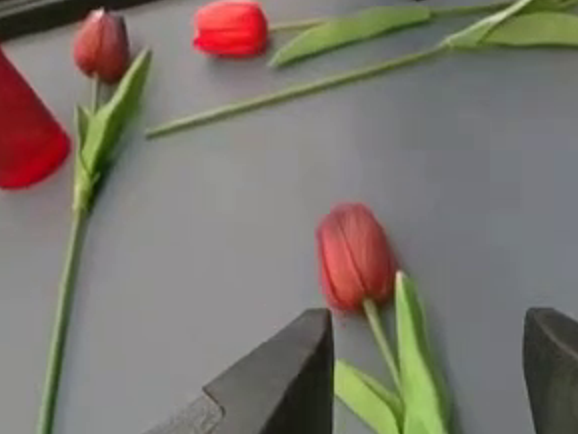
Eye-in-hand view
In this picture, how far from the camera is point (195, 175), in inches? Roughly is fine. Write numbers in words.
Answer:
fourteen inches
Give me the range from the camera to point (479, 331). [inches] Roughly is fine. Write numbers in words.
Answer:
ten inches
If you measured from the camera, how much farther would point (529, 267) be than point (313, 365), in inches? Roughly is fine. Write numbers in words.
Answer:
seven inches
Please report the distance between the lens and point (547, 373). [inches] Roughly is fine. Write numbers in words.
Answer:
four inches
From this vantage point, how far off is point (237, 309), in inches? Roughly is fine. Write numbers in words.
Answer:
twelve inches
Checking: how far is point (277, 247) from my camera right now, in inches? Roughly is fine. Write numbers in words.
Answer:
twelve inches
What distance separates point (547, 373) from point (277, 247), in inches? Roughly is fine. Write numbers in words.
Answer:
nine inches
